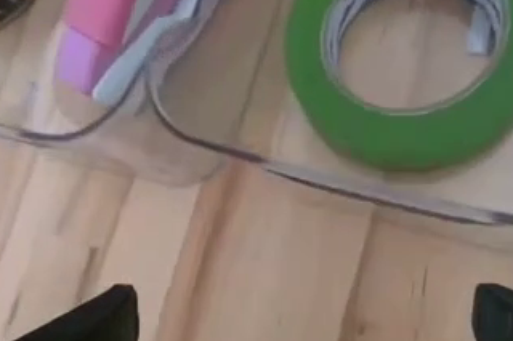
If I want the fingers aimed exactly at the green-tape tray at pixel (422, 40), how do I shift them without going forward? right 66 millimeters; up 52 millimeters
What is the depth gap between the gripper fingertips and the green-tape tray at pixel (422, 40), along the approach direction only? 171 millimeters
